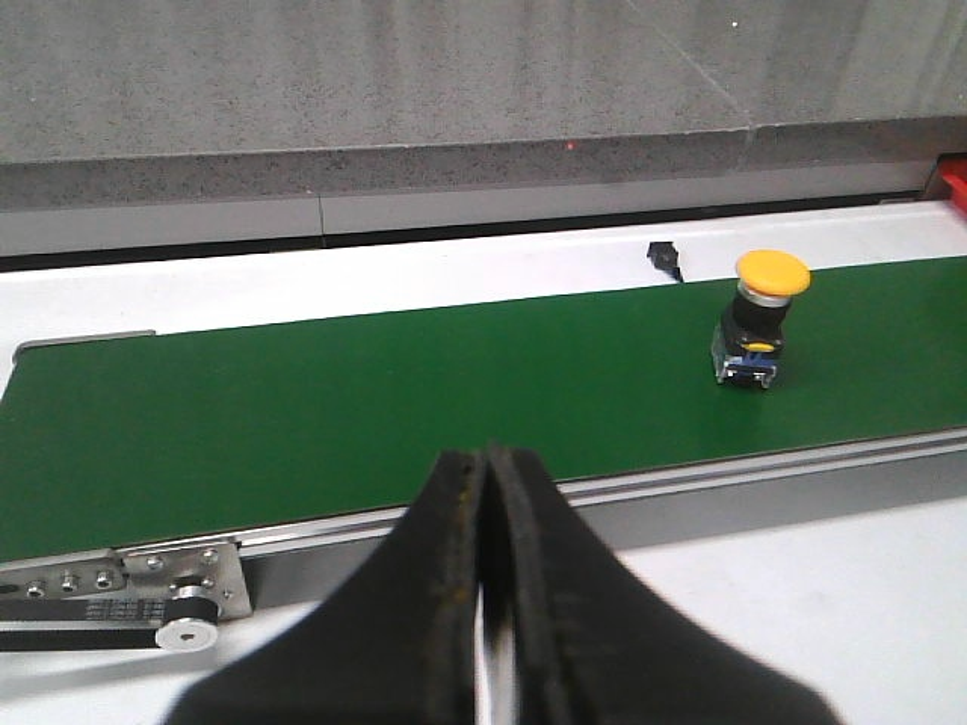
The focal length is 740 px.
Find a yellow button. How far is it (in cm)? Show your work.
Pixel: (771, 272)
Opposite edges: (738, 272), (809, 272)
Size in pixels = 809 - 738 = 71 px
Actual size: about 3.6 cm
Distance = focal length * actual size / size in pixels = 740 * 3.6 / 71 = 37.5 cm
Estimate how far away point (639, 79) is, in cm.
70.5
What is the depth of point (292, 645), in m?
0.065
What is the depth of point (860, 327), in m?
0.475
